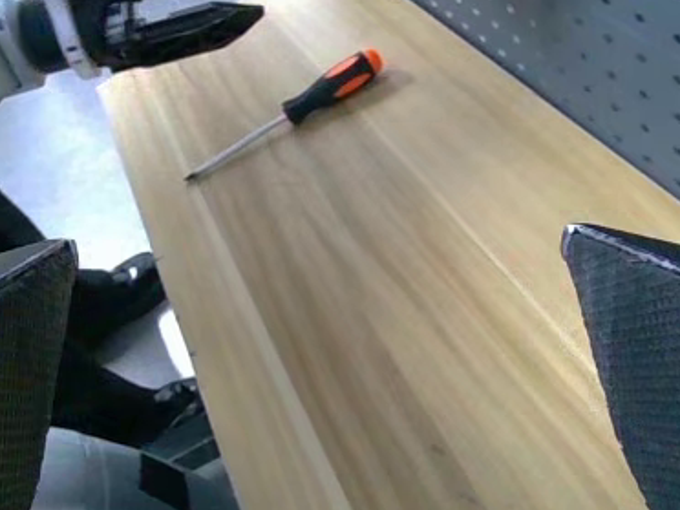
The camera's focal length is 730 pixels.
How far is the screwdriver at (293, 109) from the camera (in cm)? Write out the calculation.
Real size ≈ 17.7 cm
Edge pixels: (192, 170), (380, 57)
Size in pixels = √((380 - 192)² + (170 - 57)²) = 219 px
Distance = focal length × real size / size in pixels = 730 × 17.7 / 219 = 59.0 cm
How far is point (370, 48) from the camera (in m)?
0.613
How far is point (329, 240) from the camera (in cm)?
48.9
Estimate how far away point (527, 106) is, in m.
0.495
